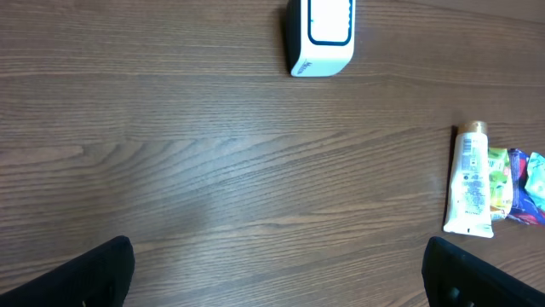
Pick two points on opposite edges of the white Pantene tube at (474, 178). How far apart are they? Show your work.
Actual size ≈ 21.1 cm
Opposite edges: (467, 233), (482, 122)
Size in the image = √((482 - 467)² + (233 - 122)²) = 112 px
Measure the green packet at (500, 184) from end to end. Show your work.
Actual size ≈ 12.9 cm
Opposite edges: (499, 149), (502, 219)
Size in the image = √((502 - 499)² + (219 - 149)²) = 70 px
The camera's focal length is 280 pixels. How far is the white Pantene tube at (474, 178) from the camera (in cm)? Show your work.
Distance = focal length · actual size / size in the image = 280 · 21.1 / 112 = 52.8 cm
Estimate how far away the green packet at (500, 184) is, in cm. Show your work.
Distance = focal length · actual size / size in the image = 280 · 12.9 / 70 = 51.6 cm
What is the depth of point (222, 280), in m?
0.360
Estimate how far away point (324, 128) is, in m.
0.443
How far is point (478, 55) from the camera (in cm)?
60.9
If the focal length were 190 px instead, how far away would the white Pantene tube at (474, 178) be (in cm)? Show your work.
Distance = focal length · actual size / size in the image = 190 · 21.1 / 112 = 35.8 cm
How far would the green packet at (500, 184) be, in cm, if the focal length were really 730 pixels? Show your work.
Distance = focal length · actual size / size in the image = 730 · 12.9 / 70 = 134.5 cm
